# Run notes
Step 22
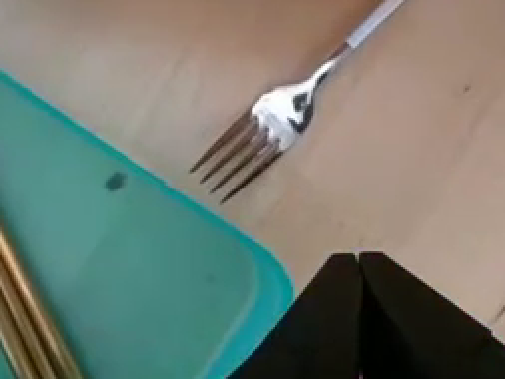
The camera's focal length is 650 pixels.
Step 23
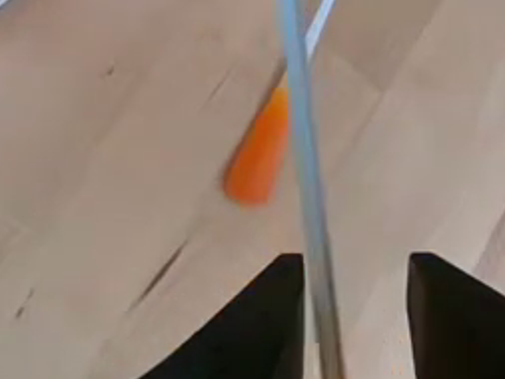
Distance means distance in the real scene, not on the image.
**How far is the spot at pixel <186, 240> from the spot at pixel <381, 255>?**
About 95mm.

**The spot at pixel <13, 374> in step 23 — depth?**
About 245mm.

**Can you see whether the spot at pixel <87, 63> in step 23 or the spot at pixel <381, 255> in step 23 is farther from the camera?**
The spot at pixel <381, 255> in step 23.

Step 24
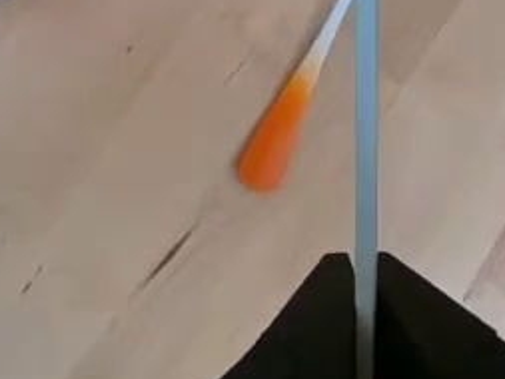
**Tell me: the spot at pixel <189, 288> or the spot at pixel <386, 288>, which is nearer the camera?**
The spot at pixel <386, 288>.

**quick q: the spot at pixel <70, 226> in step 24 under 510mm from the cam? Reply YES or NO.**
YES.

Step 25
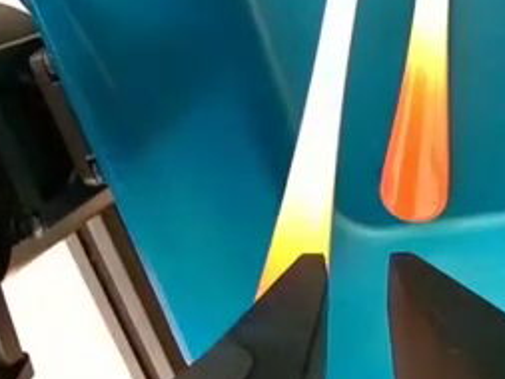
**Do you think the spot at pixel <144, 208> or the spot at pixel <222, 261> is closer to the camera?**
The spot at pixel <144, 208>.

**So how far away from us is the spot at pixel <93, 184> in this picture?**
About 123mm.

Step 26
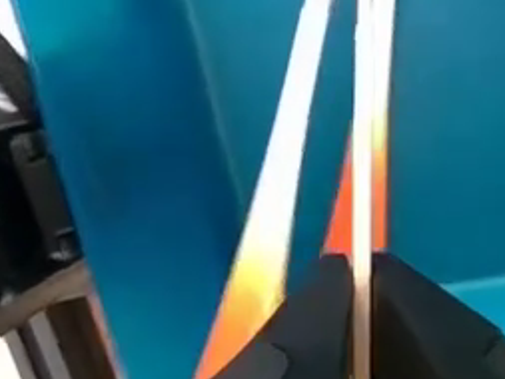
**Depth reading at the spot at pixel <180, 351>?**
About 157mm.

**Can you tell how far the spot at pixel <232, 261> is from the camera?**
About 185mm.

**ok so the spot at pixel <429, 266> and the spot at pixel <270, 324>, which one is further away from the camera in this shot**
The spot at pixel <429, 266>.

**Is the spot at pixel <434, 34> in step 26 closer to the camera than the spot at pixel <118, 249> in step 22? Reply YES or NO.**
YES.

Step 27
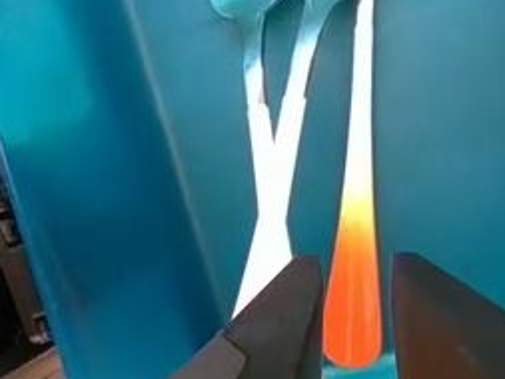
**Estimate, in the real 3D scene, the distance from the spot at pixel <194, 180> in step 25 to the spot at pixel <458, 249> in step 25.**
About 77mm.

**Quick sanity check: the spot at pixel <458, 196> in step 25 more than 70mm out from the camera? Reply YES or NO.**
YES.

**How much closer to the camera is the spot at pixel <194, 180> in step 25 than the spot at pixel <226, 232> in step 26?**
44mm.

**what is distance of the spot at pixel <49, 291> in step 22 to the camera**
About 251mm.

